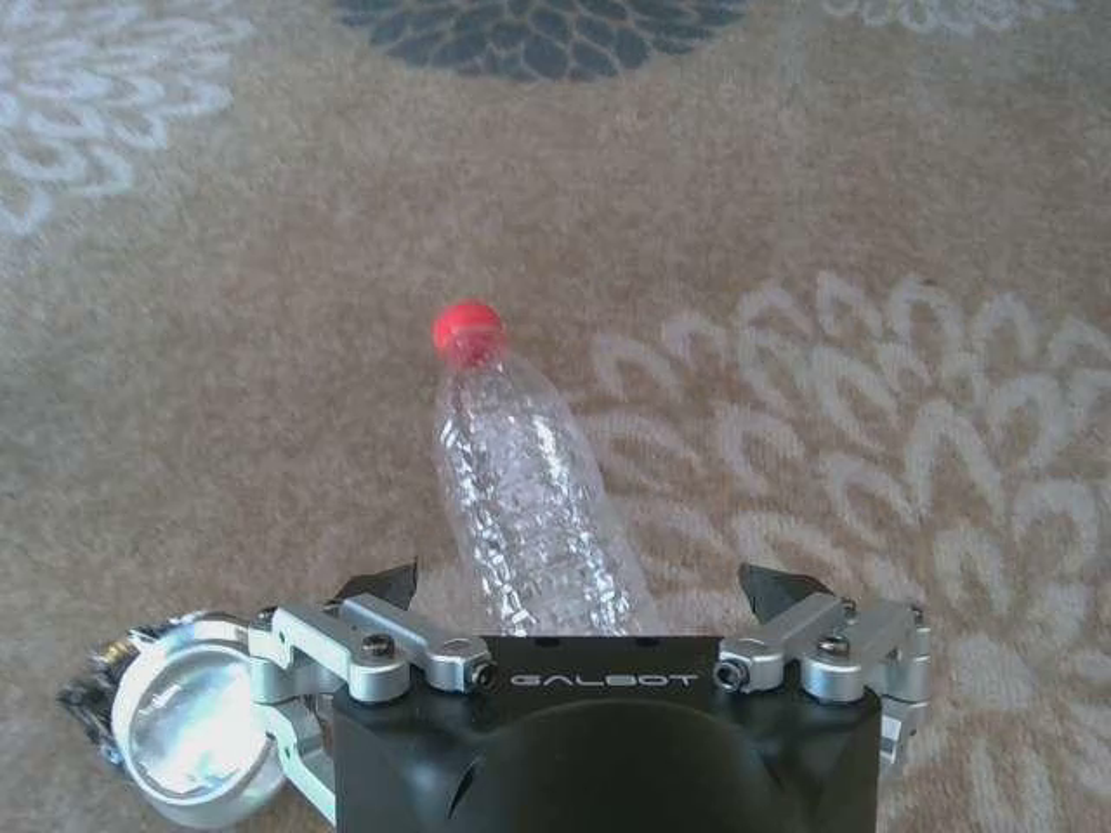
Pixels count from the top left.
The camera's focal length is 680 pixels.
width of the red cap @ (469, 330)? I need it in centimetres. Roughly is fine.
It's about 3 centimetres across.
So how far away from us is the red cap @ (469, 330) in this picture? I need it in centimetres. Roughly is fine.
Somewhere near 30 centimetres.
